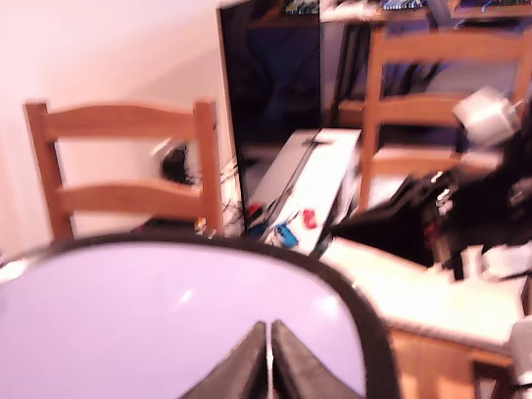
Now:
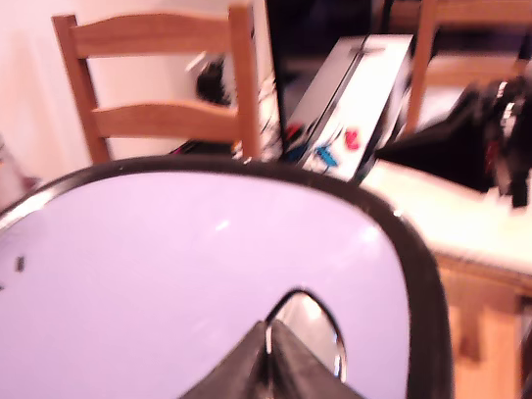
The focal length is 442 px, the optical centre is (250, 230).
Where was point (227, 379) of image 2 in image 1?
on the gripper
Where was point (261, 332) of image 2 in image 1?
on the gripper
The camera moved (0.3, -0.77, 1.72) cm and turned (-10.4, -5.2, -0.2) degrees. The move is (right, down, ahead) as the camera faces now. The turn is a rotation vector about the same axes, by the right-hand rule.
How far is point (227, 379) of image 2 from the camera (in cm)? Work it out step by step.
Match in image 1: it moves with the camera, so can't triangulate
Depth by eye ~ 9.4 cm
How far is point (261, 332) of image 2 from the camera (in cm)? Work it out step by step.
Match in image 1: it moves with the camera, so can't triangulate
Depth by eye ~ 12.0 cm
